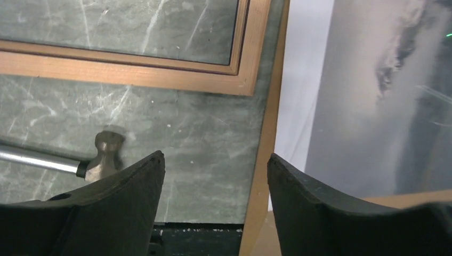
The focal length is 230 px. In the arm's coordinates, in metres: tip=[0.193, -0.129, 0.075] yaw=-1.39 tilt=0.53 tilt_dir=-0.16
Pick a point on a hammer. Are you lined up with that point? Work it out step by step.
Hammer: at (93, 170)
Going straight down, the gripper lands at: (204, 120)
Gap right in the image ≈ -0.098 m
Gap up in the image ≈ -0.035 m
Image right, in the arm's axes = (cos(yaw), sin(yaw)) = (cos(-1.39), sin(-1.39)) = (0.180, -0.984)
Image up, in the arm's axes = (-sin(yaw), cos(yaw)) = (0.984, 0.180)
Move = gap right × image right + gap up × image up = -0.098 × (0.180, -0.984) + (-0.035) × (0.984, 0.180) = (-0.052, 0.090) m
Target = tip + move = (0.193, -0.129) + (-0.052, 0.090) = (0.141, -0.039) m
Length of the move = √((-0.052)² + 0.090²) = 0.104 m
Lined up (within 0.02 m)? 0.104 ≥ 0.02, so no
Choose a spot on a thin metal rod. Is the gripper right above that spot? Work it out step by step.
Thin metal rod: at (16, 154)
Going straight down, the gripper lands at: (204, 120)
Gap right in the image ≈ -0.157 m
Gap up in the image ≈ -0.020 m
Image right, in the arm's axes = (cos(yaw), sin(yaw)) = (cos(-1.39), sin(-1.39)) = (0.180, -0.984)
Image up, in the arm's axes = (-sin(yaw), cos(yaw)) = (0.984, 0.180)
Move = gap right × image right + gap up × image up = -0.157 × (0.180, -0.984) + (-0.020) × (0.984, 0.180) = (-0.048, 0.151) m
Target = tip + move = (0.193, -0.129) + (-0.048, 0.151) = (0.145, 0.022) m
Length of the move = √((-0.048)² + 0.151²) = 0.158 m
Lined up (within 0.02 m)? 0.158 ≥ 0.02, so no
